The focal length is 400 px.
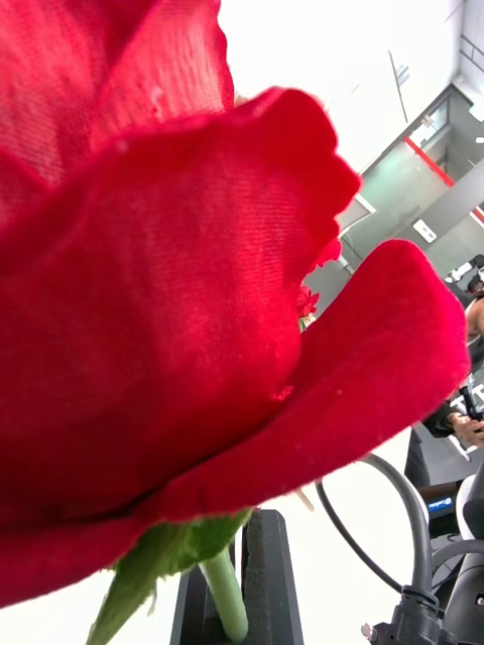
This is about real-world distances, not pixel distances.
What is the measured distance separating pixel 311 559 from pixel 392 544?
238 mm

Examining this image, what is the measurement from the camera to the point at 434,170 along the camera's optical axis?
4271mm

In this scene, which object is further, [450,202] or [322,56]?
[450,202]

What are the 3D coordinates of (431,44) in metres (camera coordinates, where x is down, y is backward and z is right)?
(-2.480, -3.479, 1.701)

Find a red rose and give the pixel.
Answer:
(170, 263)

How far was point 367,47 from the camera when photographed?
9.836 feet

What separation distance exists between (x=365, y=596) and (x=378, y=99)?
13.644 ft

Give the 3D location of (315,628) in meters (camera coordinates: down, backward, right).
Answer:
(0.349, -0.446, 0.086)

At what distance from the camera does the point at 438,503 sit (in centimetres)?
101.9

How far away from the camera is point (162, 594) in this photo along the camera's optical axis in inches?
13.97

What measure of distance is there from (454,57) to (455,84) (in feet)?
1.385

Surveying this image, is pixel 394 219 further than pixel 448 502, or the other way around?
pixel 394 219

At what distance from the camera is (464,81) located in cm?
422.3

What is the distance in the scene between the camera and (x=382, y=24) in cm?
288.2

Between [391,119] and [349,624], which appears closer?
[349,624]

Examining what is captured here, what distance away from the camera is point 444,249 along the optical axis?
4.298 meters

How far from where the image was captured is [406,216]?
4.424m

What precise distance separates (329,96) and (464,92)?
206.9 cm
